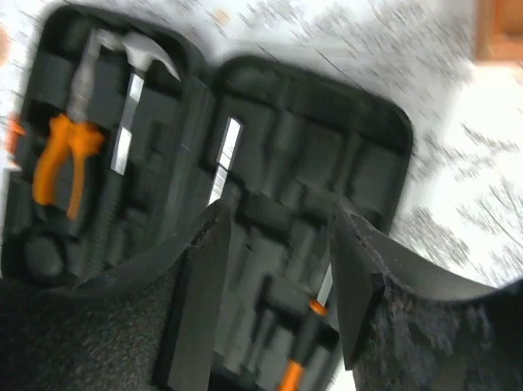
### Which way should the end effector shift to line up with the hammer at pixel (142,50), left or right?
left

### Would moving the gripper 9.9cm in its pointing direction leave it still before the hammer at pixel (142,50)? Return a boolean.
true

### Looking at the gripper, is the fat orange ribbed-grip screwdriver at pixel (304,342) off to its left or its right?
right

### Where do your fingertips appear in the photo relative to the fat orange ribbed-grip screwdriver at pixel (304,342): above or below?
above

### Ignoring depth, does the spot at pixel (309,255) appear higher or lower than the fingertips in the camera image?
lower

